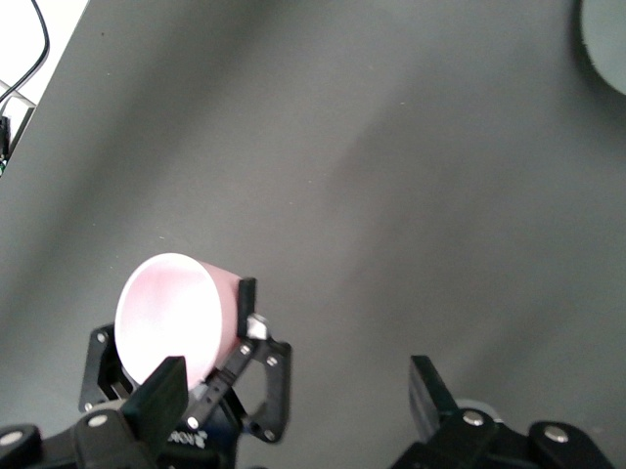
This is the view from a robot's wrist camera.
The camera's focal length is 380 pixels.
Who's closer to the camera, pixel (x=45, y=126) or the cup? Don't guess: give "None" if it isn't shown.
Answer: cup
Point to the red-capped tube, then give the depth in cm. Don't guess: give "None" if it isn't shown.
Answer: None
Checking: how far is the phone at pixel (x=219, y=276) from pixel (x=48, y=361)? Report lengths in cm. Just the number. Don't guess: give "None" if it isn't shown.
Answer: None
